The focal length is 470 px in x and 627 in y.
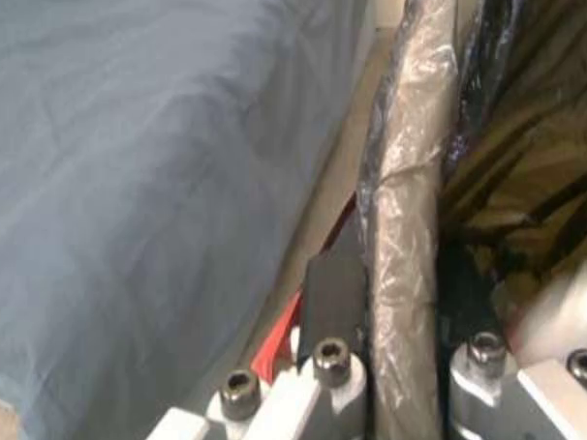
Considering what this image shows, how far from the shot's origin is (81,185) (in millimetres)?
449

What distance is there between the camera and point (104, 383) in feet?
1.31

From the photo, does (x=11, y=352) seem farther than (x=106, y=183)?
No

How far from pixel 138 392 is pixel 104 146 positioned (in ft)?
0.58

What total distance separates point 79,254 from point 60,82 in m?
0.24

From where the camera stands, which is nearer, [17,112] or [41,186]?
[41,186]

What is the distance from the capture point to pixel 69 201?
43.9 centimetres

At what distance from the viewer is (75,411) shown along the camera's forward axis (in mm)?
382

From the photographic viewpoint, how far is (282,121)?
58.3 cm

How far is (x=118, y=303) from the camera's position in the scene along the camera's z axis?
0.41 metres

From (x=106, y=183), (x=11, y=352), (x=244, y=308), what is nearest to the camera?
(x=11, y=352)

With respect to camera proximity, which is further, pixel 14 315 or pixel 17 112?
pixel 17 112

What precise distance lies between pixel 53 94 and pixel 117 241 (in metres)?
0.23

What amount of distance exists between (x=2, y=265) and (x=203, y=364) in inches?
7.43

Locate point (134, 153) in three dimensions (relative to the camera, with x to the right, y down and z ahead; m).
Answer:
(-0.146, -0.046, 0.458)

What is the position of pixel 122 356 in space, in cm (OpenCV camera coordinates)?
(-14.0, 8.5, 40.9)

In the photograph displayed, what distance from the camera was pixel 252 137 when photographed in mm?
532

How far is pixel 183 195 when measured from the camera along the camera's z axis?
18.03 inches

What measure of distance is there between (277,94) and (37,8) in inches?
16.03

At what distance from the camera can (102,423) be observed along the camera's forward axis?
40.3 cm

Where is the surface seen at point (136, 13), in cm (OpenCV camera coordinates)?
(-19.9, -19.8, 63.4)

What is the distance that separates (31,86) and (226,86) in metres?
0.25

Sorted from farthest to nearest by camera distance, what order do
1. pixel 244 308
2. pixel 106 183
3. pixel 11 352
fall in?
pixel 244 308 > pixel 106 183 > pixel 11 352
